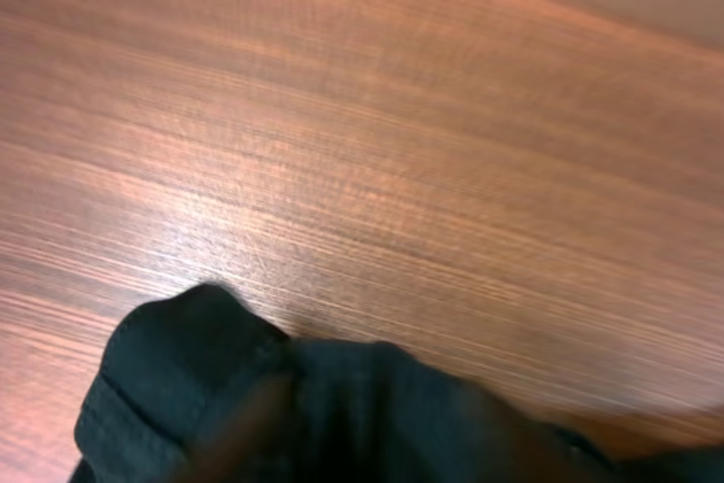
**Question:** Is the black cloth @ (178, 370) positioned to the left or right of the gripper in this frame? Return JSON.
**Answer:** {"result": "left"}

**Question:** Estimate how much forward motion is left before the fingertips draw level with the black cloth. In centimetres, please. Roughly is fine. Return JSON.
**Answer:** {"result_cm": 5}

